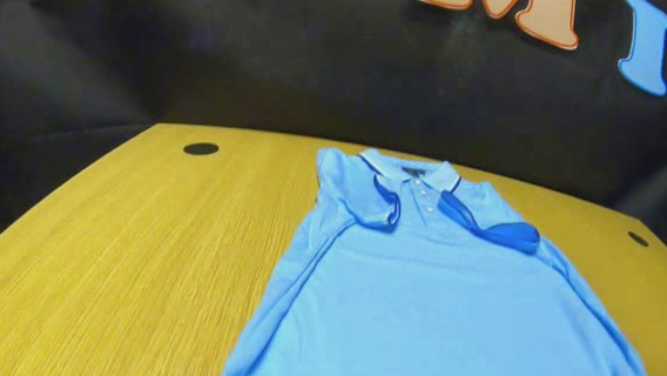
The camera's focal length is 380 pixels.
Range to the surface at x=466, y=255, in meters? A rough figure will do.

0.36 meters

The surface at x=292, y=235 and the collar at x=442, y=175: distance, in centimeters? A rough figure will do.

29 centimeters

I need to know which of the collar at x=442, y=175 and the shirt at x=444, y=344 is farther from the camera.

the collar

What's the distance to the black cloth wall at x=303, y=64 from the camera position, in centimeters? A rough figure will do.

60 centimeters

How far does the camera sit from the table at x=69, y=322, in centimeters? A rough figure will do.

20 centimeters

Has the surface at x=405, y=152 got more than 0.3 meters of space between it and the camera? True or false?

true

